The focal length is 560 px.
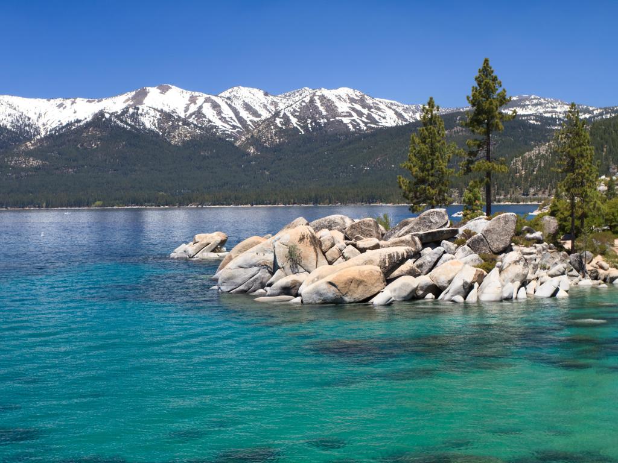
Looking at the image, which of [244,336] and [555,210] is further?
[555,210]

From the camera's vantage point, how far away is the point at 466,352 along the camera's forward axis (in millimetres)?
25719

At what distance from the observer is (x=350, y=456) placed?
1565cm

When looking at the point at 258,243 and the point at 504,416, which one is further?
the point at 258,243

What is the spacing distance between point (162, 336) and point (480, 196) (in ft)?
175

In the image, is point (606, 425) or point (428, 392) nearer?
point (606, 425)

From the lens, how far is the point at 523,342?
89.8ft

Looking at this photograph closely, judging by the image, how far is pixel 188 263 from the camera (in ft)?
222

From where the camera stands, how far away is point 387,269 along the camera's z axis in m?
40.2

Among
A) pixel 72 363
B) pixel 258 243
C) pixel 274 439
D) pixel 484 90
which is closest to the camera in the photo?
pixel 274 439

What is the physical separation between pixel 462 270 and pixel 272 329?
1555 cm

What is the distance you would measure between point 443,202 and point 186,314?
41755mm

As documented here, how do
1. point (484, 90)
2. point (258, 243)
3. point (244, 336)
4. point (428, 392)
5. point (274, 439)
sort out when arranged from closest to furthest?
point (274, 439) → point (428, 392) → point (244, 336) → point (258, 243) → point (484, 90)

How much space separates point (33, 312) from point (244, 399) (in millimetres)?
23079

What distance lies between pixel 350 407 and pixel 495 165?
153 ft

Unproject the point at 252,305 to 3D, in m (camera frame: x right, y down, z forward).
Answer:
(-3.84, 5.04, 38.41)

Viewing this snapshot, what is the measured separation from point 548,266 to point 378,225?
14.5 meters

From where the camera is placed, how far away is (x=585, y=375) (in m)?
22.2

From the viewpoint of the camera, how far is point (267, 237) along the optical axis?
5947 centimetres

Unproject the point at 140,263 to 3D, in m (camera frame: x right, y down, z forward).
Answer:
(-20.76, 3.90, 69.38)

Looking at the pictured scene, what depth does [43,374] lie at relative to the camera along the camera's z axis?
76.1ft

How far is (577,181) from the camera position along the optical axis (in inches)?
1933

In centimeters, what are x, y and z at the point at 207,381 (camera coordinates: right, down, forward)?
(-395, 589, 2205)
